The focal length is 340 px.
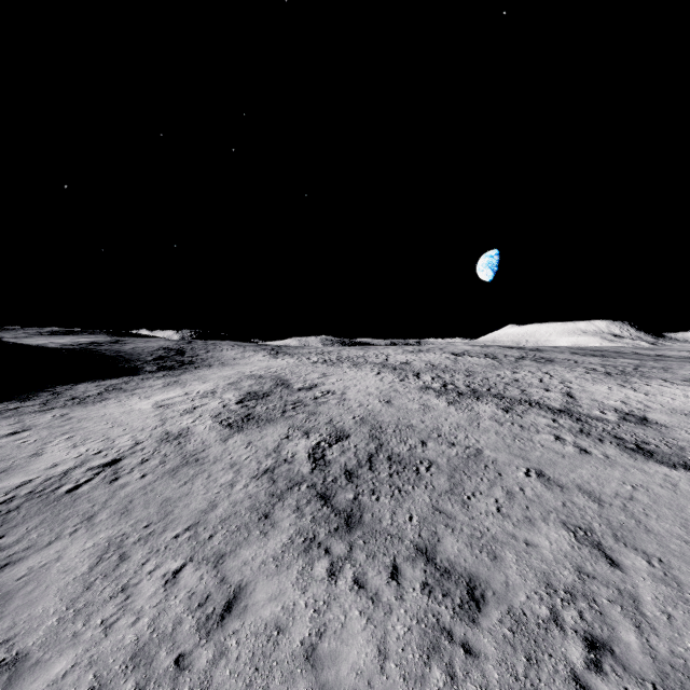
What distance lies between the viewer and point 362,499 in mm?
12500

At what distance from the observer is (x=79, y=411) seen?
84.8ft

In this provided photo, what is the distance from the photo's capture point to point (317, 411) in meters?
23.5

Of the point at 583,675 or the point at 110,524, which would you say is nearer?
the point at 583,675

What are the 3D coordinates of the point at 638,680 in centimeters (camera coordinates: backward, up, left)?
(-640, -623, -545)

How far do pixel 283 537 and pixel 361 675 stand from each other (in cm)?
452

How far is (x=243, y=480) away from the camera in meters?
14.0

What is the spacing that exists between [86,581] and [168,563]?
1.90 meters

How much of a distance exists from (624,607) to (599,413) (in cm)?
1678

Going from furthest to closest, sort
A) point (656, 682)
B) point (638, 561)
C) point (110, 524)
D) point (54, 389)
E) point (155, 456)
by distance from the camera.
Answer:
point (54, 389) > point (155, 456) > point (110, 524) > point (638, 561) > point (656, 682)

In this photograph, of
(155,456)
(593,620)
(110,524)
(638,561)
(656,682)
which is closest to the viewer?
(656,682)

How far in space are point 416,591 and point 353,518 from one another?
3.31 m

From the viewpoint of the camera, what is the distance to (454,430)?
19219 millimetres

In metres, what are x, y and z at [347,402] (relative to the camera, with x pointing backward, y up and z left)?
(-25.67, -4.29, -0.20)

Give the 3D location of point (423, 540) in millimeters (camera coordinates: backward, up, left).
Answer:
(-10281, -5831, -2329)

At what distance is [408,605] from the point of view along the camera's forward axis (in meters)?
8.11

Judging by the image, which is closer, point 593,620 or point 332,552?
point 593,620

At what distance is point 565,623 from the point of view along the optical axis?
24.8 feet

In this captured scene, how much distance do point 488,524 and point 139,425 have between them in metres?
20.1

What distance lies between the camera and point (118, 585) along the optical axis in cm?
876

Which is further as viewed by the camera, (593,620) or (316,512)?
(316,512)

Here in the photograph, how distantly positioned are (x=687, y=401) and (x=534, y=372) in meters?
14.5

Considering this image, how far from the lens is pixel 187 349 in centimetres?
7131
